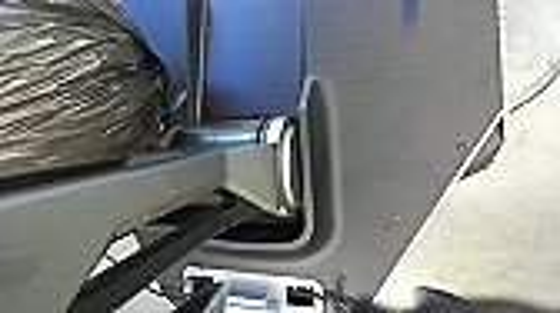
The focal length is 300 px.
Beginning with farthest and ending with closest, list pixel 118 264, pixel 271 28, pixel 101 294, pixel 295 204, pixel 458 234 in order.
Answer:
pixel 458 234 > pixel 271 28 > pixel 295 204 > pixel 118 264 > pixel 101 294

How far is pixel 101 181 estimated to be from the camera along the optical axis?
152mm

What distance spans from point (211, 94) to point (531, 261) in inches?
26.78

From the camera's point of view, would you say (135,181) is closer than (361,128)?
Yes

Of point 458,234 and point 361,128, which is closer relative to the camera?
point 361,128

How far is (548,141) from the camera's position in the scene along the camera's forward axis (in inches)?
21.61

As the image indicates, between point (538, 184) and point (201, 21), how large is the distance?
66.6cm

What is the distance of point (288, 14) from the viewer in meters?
0.415

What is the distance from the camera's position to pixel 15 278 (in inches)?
4.63

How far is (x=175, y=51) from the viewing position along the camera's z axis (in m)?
0.474

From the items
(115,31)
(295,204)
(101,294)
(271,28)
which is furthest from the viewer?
(271,28)

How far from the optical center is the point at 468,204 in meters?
0.609

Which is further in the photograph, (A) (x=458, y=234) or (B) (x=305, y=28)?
(A) (x=458, y=234)

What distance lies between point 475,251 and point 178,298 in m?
0.583

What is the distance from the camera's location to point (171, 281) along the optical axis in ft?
1.603

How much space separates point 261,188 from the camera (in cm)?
30.5

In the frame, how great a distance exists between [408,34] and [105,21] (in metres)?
0.319

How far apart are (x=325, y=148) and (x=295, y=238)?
0.120 metres

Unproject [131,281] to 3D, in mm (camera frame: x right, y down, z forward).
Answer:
(-85, 72, 173)

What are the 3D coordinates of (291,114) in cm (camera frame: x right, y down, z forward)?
(1.7, -5.7, 41.2)

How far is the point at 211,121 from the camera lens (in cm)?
43.8

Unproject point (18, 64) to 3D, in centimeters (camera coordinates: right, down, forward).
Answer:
(-19.6, -6.9, 22.6)

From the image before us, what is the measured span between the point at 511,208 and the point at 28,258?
0.724 metres
